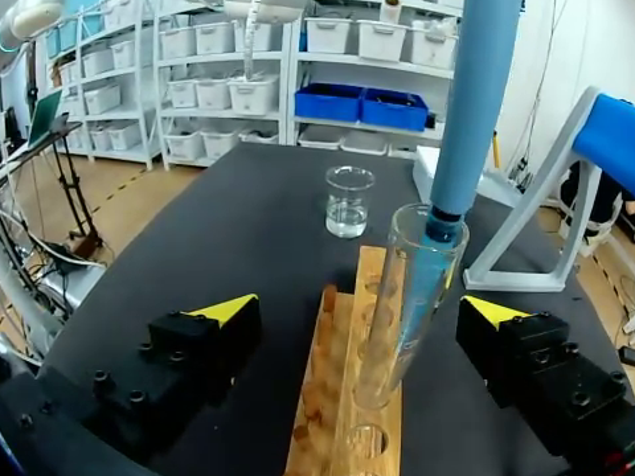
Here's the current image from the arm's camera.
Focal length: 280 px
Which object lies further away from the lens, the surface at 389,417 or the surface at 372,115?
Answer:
the surface at 372,115
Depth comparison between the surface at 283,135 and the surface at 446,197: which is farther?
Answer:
the surface at 283,135
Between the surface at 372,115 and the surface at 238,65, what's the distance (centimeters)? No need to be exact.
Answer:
131 cm
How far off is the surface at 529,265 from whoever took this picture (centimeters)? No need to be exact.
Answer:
33 cm
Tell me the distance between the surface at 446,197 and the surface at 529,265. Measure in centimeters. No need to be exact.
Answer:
40 cm
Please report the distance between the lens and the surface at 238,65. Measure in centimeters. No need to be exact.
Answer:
197 cm
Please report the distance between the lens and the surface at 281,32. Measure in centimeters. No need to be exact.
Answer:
158 cm
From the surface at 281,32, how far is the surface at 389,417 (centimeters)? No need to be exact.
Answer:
214 cm
